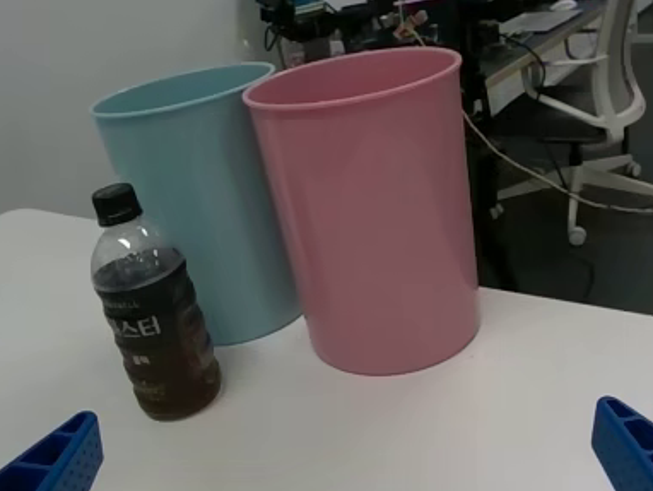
[request] Which of the black cap at column 115, row 204 or the bottle at column 149, row 300 would a compact lightbox more easily hold for photographing?
[reply] The black cap.
[request] Which item needs a wide doorway for the arm to carry it through, the bottle at column 149, row 300 or the black cap at column 115, row 204?
[reply] The bottle.
[request] If a level laser beam moves upward across the image from its bottom, which of the bottle at column 149, row 300 or the black cap at column 115, row 204 does it cross first?
[reply] The bottle.
